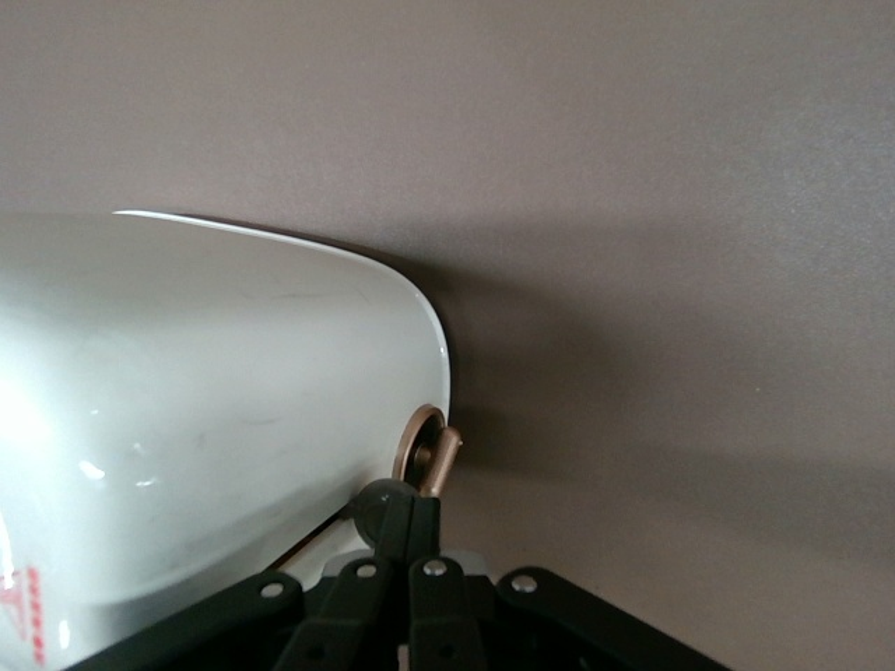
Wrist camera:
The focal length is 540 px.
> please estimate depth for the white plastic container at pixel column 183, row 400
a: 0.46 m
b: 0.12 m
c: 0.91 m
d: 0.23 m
b
